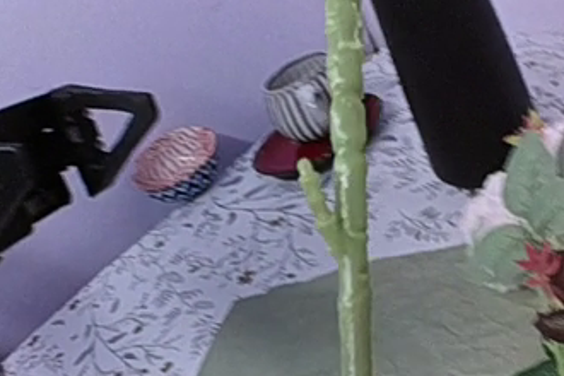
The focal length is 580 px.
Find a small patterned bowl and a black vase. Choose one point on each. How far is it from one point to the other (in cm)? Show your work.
Small patterned bowl: at (178, 164), depth: about 70.7 cm
Black vase: at (460, 76), depth: about 40.0 cm
Difference in the image plane: about 29.8 cm
Depth difference = 70.7 - 40.0 = 30.7 cm
Distance = sqrt(difference in the image plane^2 + depth difference^2) = sqrt(29.8^2 + 30.7^2) = 42.8 cm
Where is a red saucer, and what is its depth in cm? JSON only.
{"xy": [277, 156], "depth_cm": 64.2}
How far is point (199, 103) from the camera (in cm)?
74.7
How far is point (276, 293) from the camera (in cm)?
45.6
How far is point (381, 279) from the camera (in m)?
0.42
